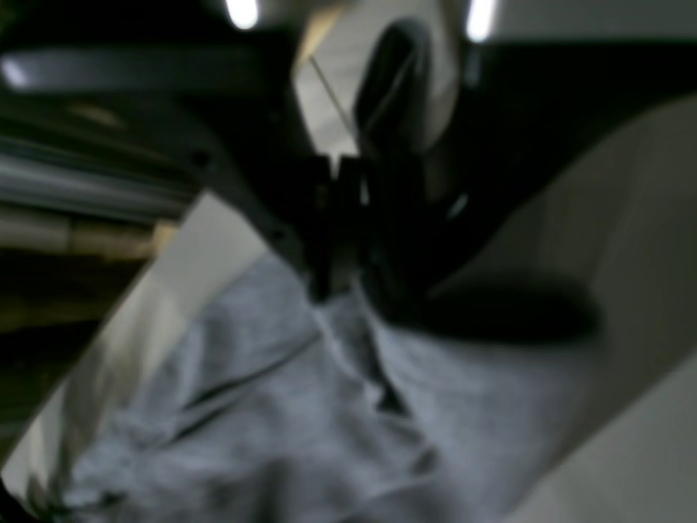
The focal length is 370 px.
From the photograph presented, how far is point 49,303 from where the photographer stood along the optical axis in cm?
89.2

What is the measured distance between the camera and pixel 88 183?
0.35 metres

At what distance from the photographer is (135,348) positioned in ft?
1.09

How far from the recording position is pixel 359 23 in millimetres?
211

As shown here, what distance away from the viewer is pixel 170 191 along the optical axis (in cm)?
39.0

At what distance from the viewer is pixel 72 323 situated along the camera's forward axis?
95.4 centimetres

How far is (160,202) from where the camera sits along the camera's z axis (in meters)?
0.39

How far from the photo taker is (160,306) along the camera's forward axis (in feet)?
1.04
